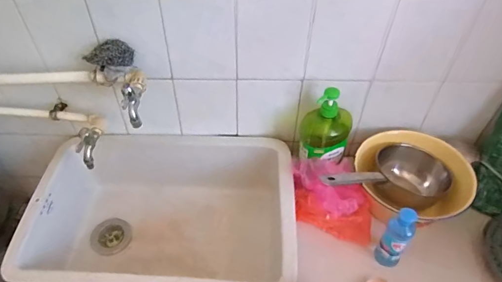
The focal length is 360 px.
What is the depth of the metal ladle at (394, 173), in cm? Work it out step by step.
Edges: (322, 176), (427, 208)
Actual size ~ 23.5 cm
Size in the image = sqrt((427 - 322)**2 + (208 - 176)**2) = 110 px
Depth = focal length * actual size / size in the image = 360 * 23.5 / 110 = 76.9 cm
